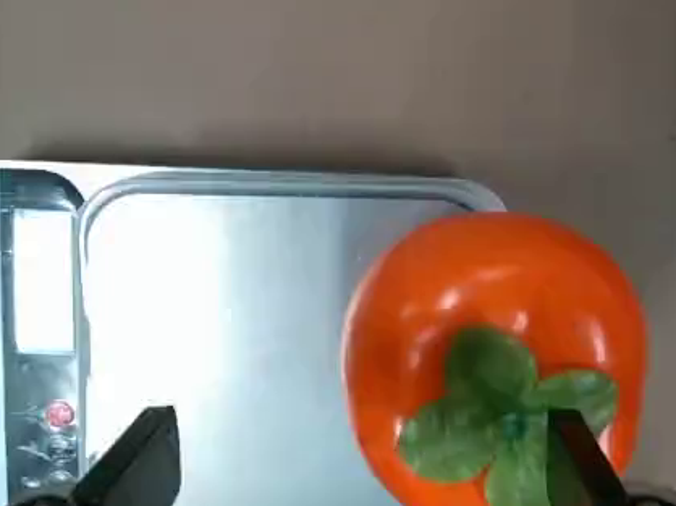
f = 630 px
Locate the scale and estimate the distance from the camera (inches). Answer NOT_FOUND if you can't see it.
column 228, row 362, 8.7 inches

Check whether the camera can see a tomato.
yep

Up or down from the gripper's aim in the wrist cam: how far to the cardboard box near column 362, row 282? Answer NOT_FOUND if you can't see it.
NOT_FOUND

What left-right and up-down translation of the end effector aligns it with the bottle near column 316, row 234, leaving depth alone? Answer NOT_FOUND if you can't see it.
NOT_FOUND

